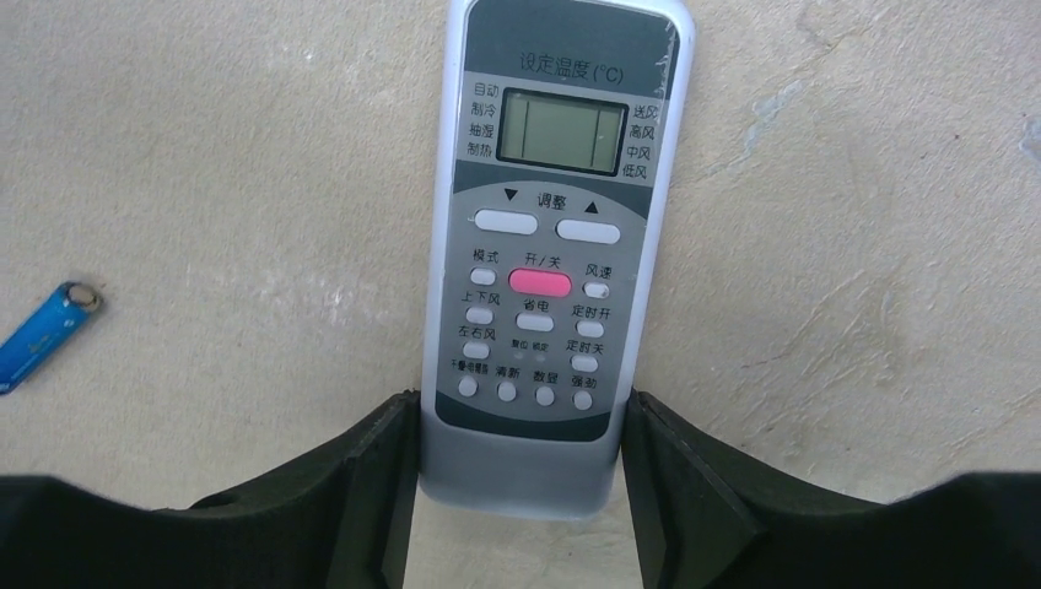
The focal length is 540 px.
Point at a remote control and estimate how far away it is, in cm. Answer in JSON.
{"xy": [565, 68], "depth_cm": 11.4}
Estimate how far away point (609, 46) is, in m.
0.11
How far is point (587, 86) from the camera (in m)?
0.12
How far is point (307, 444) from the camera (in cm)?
16.3
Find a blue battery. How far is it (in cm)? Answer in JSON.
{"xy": [59, 318], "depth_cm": 14.2}
